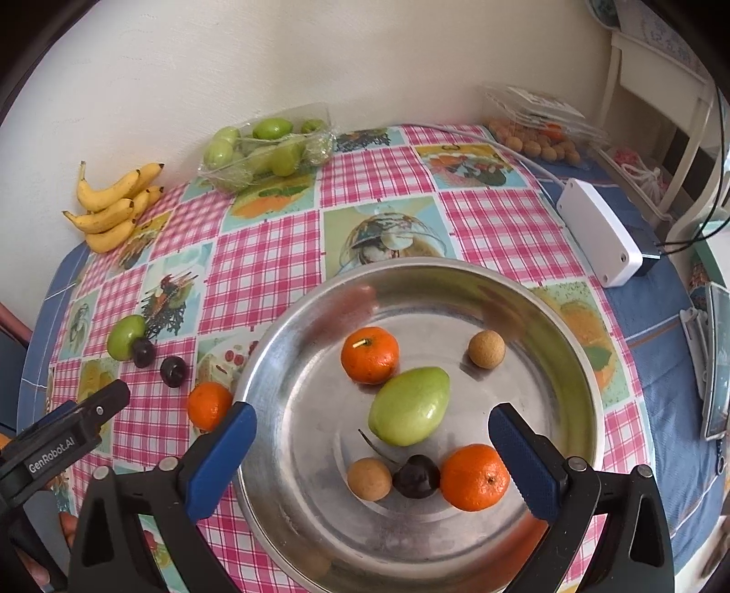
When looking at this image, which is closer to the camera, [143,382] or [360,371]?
[360,371]

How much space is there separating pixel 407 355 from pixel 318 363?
63mm

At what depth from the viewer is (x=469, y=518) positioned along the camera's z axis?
0.138m

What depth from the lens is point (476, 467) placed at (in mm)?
126

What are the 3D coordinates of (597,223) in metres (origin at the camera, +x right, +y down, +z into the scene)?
(0.219, -0.095, 0.192)

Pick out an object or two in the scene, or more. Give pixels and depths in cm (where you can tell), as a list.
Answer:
- white chair [660,80]
- dark plum [416,475]: 14.1 cm
- green fruit [409,406]: 14.8 cm
- steel bowl [566,347]: 15.2 cm
- white box [600,237]: 19.2 cm

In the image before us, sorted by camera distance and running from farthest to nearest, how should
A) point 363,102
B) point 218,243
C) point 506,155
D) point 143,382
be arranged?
1. point 363,102
2. point 506,155
3. point 218,243
4. point 143,382

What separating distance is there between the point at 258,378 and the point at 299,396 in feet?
0.107

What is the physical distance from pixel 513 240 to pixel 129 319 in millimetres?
395

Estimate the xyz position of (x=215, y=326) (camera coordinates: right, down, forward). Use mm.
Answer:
(-140, 4, 226)

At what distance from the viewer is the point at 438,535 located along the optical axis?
0.136 metres

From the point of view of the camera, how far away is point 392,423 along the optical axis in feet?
0.480

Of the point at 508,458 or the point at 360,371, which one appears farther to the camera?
the point at 360,371

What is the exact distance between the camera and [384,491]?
139 mm

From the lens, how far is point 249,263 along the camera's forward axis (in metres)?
0.254

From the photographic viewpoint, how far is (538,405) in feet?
0.534

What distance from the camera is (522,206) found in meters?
0.254

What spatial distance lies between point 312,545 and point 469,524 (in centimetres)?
10.0
